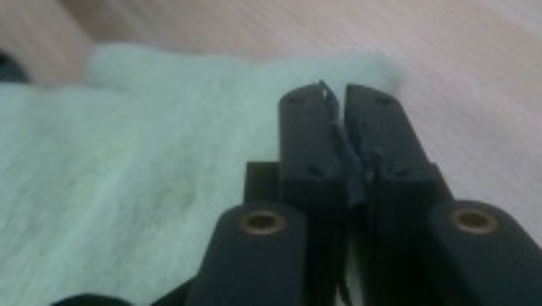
Determine the distance from point (x=294, y=147) to point (x=509, y=294). (in millimeters)
=> 37
Determine the distance from point (x=448, y=294) to point (x=450, y=42). (in millimeters)
=> 112
Determine the distance from point (x=29, y=237) to point (x=309, y=29). (in millimeters)
=> 104
Report the depth value at point (x=294, y=147). (in millimeters)
=> 85
Depth estimate for point (x=450, y=42), please. (in millimeters)
=> 161
